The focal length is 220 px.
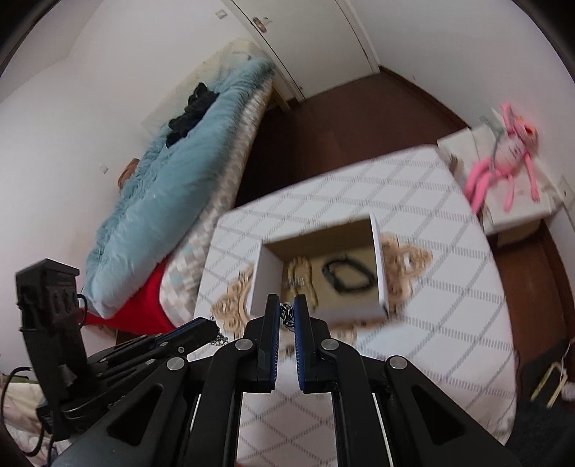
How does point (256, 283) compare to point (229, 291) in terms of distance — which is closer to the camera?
point (256, 283)

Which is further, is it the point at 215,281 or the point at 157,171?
the point at 157,171

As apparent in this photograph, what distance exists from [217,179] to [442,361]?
0.77 metres

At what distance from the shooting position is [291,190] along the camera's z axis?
494mm

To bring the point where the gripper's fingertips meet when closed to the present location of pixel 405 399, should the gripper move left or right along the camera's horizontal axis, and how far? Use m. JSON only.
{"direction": "right", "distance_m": 0.034}

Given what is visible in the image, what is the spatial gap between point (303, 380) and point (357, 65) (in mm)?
2413

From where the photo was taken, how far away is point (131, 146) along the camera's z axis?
1925 mm

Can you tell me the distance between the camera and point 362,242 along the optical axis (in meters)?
0.32

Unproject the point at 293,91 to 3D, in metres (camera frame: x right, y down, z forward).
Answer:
(0.076, -1.534, 1.843)

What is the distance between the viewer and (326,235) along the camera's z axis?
317 millimetres

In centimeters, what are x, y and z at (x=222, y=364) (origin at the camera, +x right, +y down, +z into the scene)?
(-2.2, 4.1, 6.6)

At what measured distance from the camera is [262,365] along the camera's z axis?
7.1 centimetres

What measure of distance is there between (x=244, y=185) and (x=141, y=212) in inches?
41.62

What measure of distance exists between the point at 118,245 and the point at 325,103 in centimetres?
187.9

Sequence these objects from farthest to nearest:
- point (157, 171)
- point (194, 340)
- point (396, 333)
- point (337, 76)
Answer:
point (337, 76) → point (157, 171) → point (396, 333) → point (194, 340)

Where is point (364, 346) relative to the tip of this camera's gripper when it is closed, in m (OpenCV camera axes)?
(0.102, 0.097, 0.126)

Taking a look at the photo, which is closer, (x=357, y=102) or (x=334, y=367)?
(x=334, y=367)

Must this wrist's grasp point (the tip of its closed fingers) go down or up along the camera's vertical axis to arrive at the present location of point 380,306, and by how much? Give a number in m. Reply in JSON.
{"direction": "down", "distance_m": 0.031}

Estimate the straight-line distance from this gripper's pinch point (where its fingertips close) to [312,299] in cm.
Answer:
20.8

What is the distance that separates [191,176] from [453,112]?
1.32 m

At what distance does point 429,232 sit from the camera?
0.926 ft

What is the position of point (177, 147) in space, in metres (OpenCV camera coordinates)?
(-0.692, -0.623, 1.202)

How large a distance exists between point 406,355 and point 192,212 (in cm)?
61.4

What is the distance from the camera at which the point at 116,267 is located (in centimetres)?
47.0

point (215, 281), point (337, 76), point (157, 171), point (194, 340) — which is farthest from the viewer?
point (337, 76)

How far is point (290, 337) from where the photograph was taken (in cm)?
31.8

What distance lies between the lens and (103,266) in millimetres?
485
